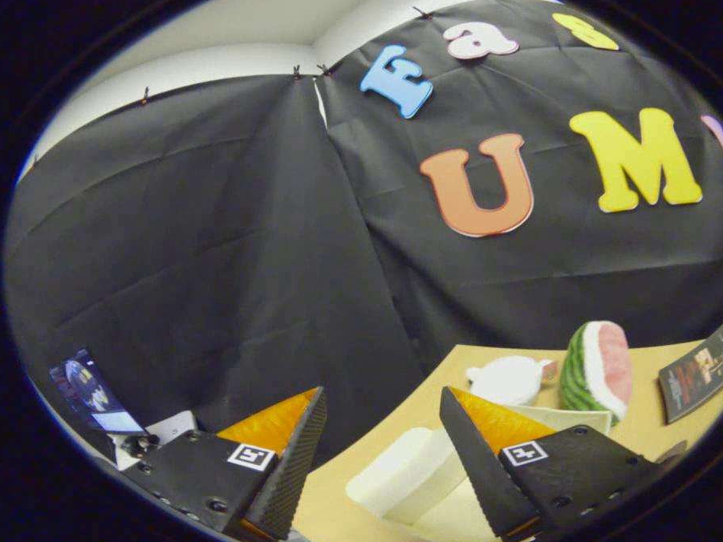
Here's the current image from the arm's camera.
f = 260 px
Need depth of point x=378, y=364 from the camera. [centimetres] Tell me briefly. 88.9 centimetres or so.
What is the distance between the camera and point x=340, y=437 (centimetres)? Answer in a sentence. It's about 79.5 centimetres away.
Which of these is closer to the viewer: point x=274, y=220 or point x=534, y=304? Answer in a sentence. Point x=534, y=304 is closer to the camera.
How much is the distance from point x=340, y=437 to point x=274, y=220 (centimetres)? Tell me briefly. approx 93.8 centimetres
